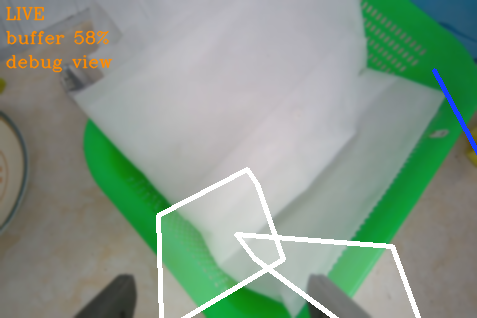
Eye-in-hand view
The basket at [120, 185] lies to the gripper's left.
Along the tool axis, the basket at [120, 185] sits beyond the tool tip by 81 millimeters.
